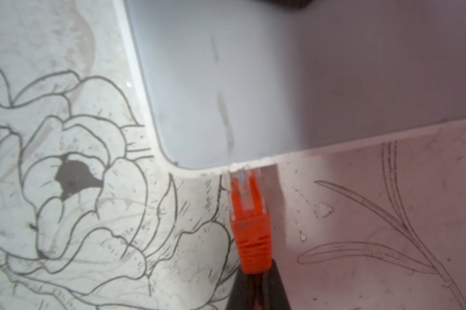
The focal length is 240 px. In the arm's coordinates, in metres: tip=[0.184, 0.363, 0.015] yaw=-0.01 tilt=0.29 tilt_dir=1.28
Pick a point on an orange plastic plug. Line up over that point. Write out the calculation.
Orange plastic plug: pixel (246, 236)
Spot straight below the gripper: (251, 265)
Error right in the image: about -0.003 m
Error up in the image: about 0.024 m
Image right, in the arm's axes = (cos(yaw), sin(yaw)) = (cos(-0.01), sin(-0.01)) = (1.000, -0.010)
Image up, in the arm's axes = (-sin(yaw), cos(yaw)) = (0.010, 1.000)
Move = error right * image right + error up * image up = -0.003 * (1.000, -0.010) + 0.024 * (0.010, 1.000) = (-0.003, 0.024) m
Goal = tip + move = (0.184, 0.363) + (-0.003, 0.024) = (0.181, 0.387) m
Length of the move = sqrt((-0.003)^2 + 0.024^2) = 0.024 m
Lined up to begin with (within 0.02 m)? 0.024 >= 0.02, so no
